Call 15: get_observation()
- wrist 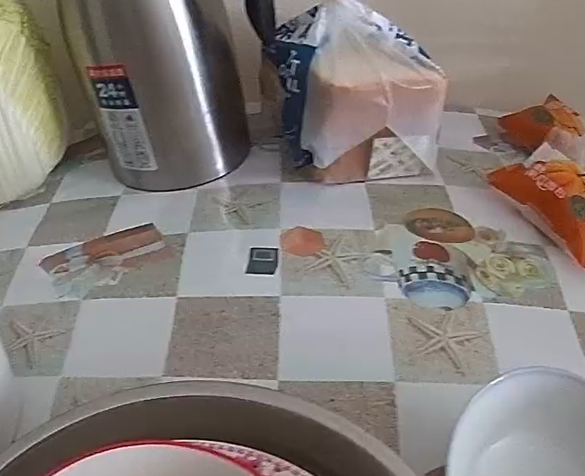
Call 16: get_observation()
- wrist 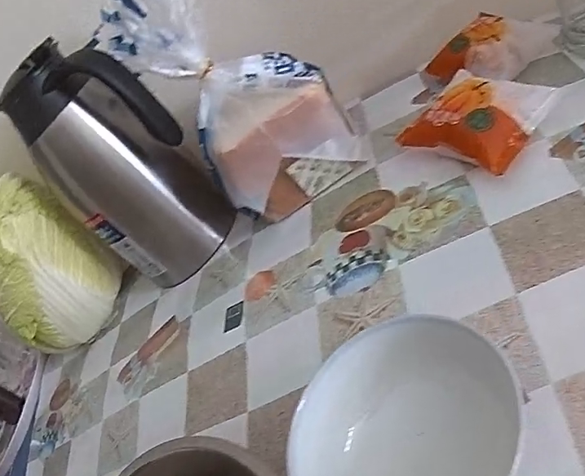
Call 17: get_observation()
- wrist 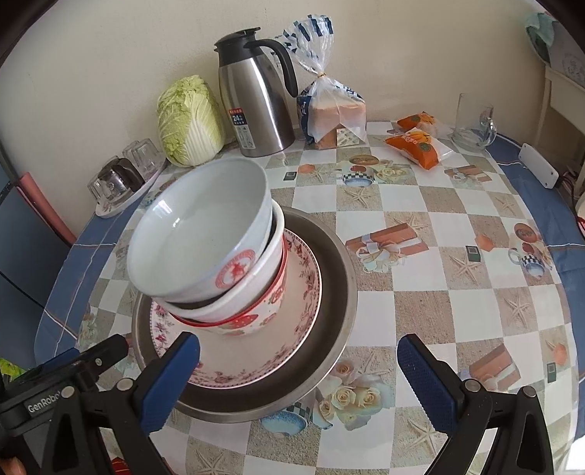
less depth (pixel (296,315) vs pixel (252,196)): pixel (252,196)
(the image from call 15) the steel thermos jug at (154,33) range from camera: 13.7 in
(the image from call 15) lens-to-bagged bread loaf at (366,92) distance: 13.7 in
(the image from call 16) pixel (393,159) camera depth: 16.6 in
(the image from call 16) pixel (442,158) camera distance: 15.2 in
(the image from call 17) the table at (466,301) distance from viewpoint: 8.1 in
